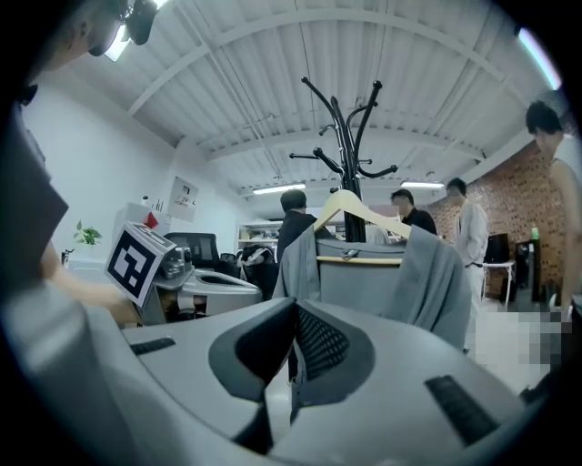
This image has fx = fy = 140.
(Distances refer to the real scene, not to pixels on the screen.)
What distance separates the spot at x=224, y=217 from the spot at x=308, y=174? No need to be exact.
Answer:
208 cm
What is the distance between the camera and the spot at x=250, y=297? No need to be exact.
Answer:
14 cm
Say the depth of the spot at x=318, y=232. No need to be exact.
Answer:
35 cm
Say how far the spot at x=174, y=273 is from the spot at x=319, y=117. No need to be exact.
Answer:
210 cm
